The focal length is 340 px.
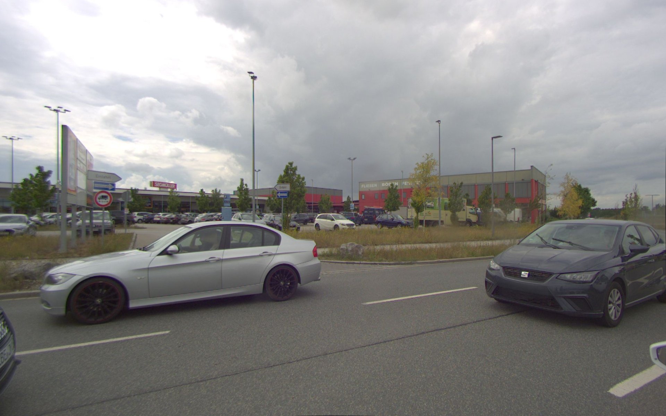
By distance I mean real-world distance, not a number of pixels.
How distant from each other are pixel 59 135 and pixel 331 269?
12124 mm

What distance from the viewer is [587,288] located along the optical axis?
445cm

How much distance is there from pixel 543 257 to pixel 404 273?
4371 millimetres

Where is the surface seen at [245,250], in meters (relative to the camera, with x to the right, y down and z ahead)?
(-1.56, 0.66, 5.95)

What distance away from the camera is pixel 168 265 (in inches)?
207

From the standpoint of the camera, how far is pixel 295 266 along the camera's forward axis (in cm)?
632

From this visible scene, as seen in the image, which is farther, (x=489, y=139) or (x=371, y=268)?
(x=489, y=139)

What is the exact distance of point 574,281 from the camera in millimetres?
4584

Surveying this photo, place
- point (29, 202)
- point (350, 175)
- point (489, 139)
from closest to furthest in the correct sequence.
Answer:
point (489, 139), point (29, 202), point (350, 175)

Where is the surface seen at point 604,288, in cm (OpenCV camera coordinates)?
(363, 102, 461)

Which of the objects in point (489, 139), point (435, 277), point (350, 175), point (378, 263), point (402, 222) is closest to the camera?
point (435, 277)

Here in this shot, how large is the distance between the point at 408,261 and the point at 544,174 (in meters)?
30.5

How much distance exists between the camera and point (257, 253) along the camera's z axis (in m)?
5.98

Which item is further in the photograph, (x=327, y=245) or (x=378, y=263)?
(x=378, y=263)

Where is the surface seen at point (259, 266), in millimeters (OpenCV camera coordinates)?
(-1321, 936, 5965)

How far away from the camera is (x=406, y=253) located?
12567 mm

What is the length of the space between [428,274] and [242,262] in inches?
192

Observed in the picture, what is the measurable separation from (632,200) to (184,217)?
2124 inches

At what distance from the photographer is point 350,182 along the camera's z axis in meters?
57.1

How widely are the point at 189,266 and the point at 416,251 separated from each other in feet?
29.7

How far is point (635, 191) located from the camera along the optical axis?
1481 inches

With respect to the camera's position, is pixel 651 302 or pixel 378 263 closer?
pixel 651 302

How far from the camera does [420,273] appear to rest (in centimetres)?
902
